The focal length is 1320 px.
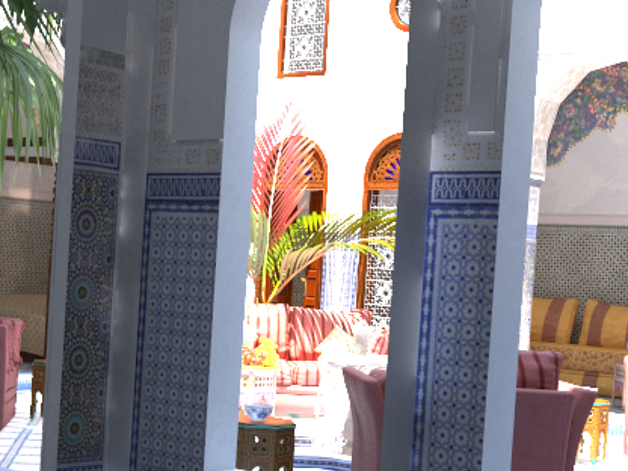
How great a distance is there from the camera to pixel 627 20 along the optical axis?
27.8 ft

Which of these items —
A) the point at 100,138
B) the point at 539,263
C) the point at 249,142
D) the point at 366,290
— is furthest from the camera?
the point at 539,263

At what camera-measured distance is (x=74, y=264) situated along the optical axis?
4.37 m

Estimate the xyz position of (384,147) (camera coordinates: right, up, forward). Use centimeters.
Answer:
(49, 62, 954)

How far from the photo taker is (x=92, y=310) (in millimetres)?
4438

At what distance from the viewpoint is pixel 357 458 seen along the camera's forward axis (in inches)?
194

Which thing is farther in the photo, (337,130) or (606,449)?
(337,130)

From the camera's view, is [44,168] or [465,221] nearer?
[465,221]

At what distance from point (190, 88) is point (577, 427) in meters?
1.75

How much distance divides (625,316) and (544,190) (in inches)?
53.3

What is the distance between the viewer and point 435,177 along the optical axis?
3.74 metres

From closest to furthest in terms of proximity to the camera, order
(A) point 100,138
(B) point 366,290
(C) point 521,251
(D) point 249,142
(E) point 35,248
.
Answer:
(C) point 521,251 < (D) point 249,142 < (A) point 100,138 < (B) point 366,290 < (E) point 35,248

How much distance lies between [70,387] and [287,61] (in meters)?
6.22

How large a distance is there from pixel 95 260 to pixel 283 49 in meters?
5.94

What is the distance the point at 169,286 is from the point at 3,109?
311cm

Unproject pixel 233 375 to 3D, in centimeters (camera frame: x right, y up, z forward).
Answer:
(-25, -44, 410)

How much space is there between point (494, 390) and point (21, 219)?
29.7 ft

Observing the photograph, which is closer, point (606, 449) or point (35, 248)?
point (606, 449)

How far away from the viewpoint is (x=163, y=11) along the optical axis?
4433 mm

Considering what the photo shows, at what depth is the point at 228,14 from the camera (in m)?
4.24

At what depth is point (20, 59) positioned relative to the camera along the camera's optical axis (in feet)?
18.6

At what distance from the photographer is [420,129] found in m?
3.70

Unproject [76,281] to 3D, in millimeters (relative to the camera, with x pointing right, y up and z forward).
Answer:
(-796, -154, 4375)
